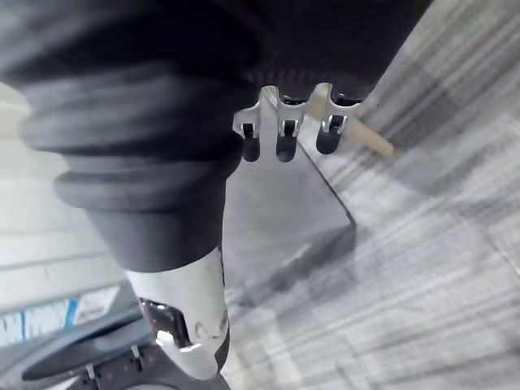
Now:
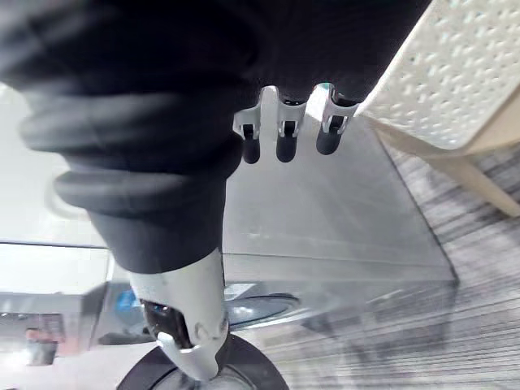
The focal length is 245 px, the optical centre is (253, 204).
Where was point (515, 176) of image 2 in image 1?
[383, 118]
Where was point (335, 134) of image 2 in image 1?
on the gripper
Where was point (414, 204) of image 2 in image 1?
[309, 161]
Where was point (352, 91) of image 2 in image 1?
on the gripper
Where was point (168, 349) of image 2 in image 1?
on the gripper
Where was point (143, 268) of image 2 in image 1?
on the gripper
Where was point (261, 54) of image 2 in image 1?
on the gripper
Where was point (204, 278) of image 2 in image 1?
on the gripper
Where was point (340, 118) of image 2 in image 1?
on the gripper
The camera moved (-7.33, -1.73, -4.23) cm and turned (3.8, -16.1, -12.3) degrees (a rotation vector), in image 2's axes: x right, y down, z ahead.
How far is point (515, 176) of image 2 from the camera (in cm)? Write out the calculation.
Same point in image 1: (383, 118)
Lens distortion: too large to triangulate
Depth by eye ≈ 45.8 cm
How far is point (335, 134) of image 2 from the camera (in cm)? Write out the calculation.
Same point in image 1: it moves with the camera, so can't triangulate
Depth by eye ≈ 16.0 cm
